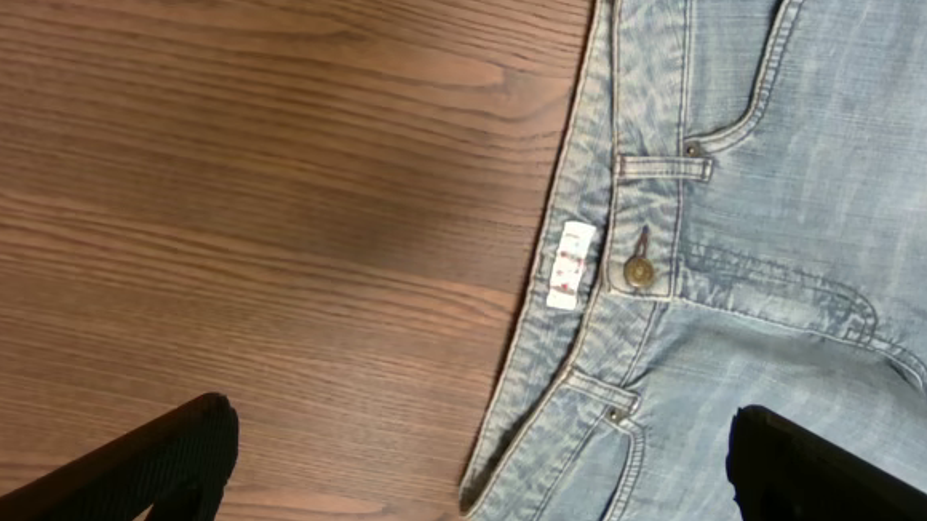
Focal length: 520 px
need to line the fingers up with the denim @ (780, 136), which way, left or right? Right
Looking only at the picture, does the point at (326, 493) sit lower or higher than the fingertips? Lower
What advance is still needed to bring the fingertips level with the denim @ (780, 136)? 217 millimetres
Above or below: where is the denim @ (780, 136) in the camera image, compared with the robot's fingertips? Above
